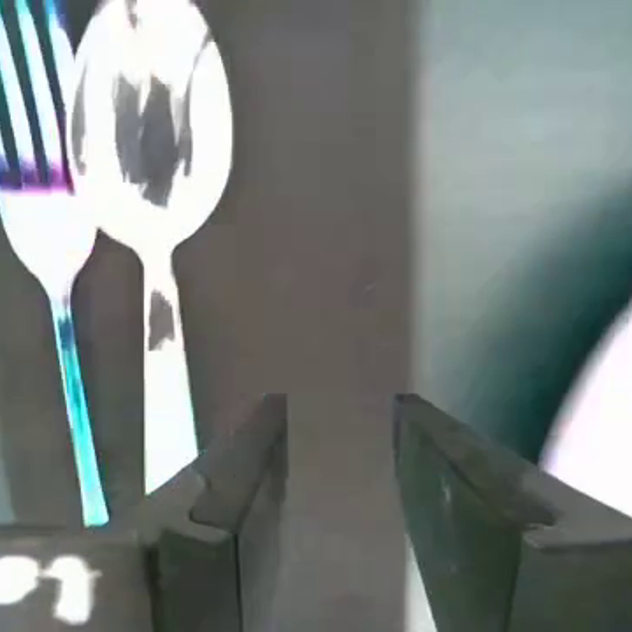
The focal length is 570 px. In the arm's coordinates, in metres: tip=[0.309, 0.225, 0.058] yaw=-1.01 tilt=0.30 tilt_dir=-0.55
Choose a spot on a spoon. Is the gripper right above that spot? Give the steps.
Spoon: pixel (153, 148)
Spot straight below the gripper: (278, 346)
Gap right in the image ≈ -0.032 m
Gap up in the image ≈ 0.054 m
Image right, in the arm's axes = (cos(yaw), sin(yaw)) = (cos(-1.01), sin(-1.01)) = (0.532, -0.847)
Image up, in the arm's axes = (-sin(yaw), cos(yaw)) = (0.847, 0.532)
Move = gap right · image right + gap up · image up = -0.032 · (0.532, -0.847) + 0.054 · (0.847, 0.532) = (0.029, 0.056) m
New position = tip + move = (0.309, 0.225) + (0.029, 0.056) = (0.338, 0.281) m
Distance to move = √(0.029² + 0.056²) = 0.063 m
Lined up (within 0.02 m)? 0.063 ≥ 0.02, so no
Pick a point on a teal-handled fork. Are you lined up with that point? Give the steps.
Teal-handled fork: pixel (55, 230)
Spot straight below the gripper: (278, 346)
Gap right in the image ≈ -0.057 m
Gap up in the image ≈ 0.035 m
Image right, in the arm's axes = (cos(yaw), sin(yaw)) = (cos(-1.01), sin(-1.01)) = (0.532, -0.847)
Image up, in the arm's axes = (-sin(yaw), cos(yaw)) = (0.847, 0.532)
Move = gap right · image right + gap up · image up = -0.057 · (0.532, -0.847) + 0.035 · (0.847, 0.532) = (-0.001, 0.067) m
New position = tip + move = (0.309, 0.225) + (-0.001, 0.067) = (0.308, 0.292) m
Distance to move = √((-0.001)² + 0.067²) = 0.067 m
Lined up (within 0.02 m)? 0.067 ≥ 0.02, so no
